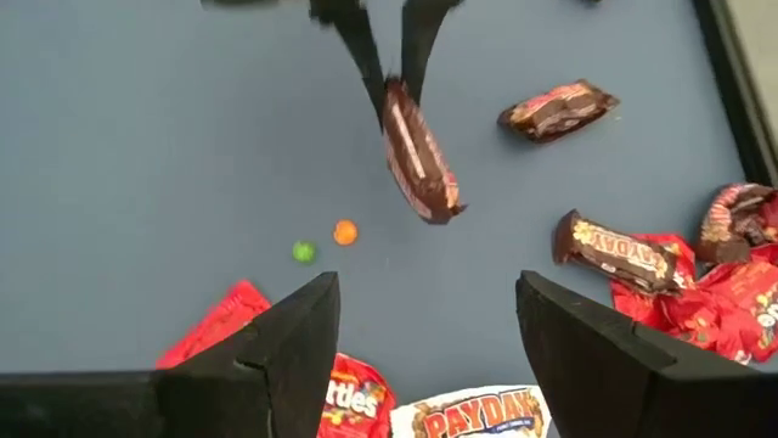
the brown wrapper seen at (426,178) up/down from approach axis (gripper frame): 0.5 cm up
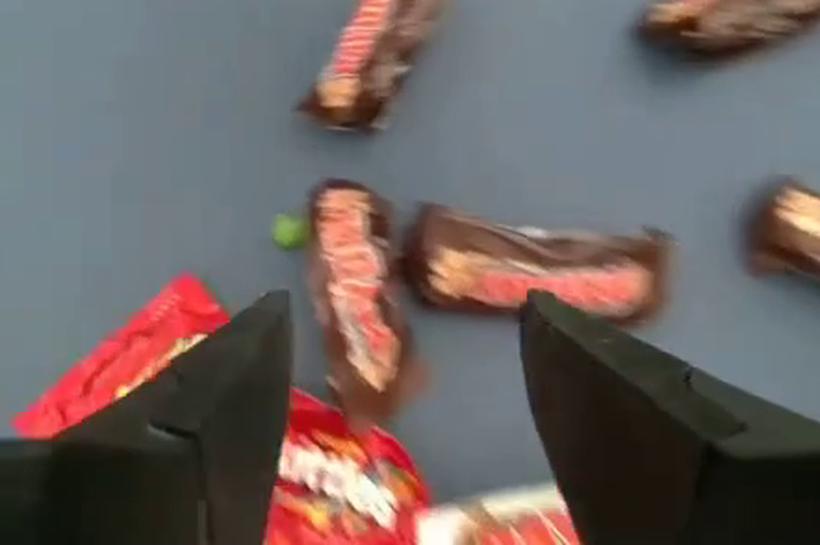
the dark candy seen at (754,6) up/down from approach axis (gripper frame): 5.0 cm up
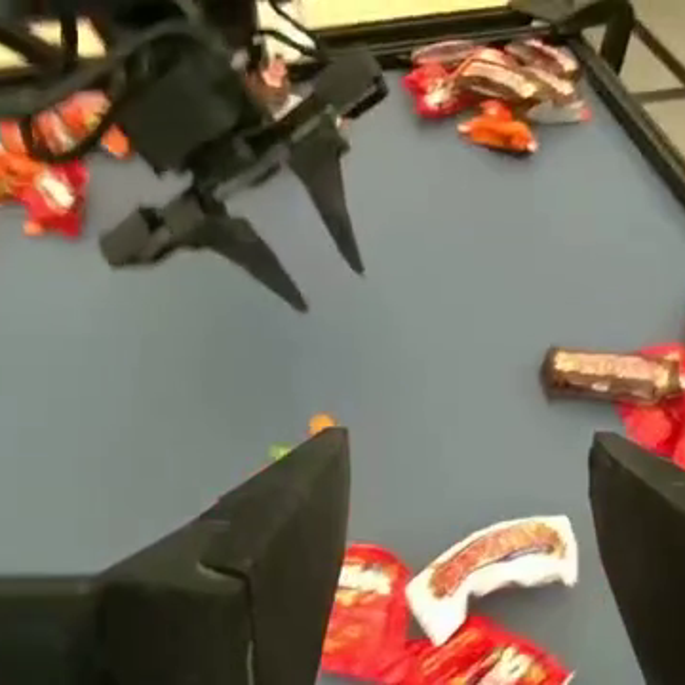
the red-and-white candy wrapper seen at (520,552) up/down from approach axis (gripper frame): 16.3 cm down
